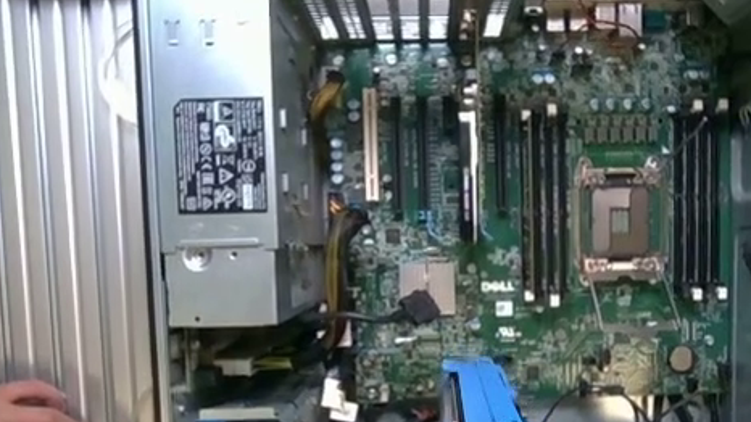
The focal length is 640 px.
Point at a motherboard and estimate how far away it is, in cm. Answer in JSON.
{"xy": [537, 177], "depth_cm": 50.6}
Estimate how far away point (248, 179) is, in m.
0.357
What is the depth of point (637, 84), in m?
0.507
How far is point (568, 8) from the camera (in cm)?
48.1
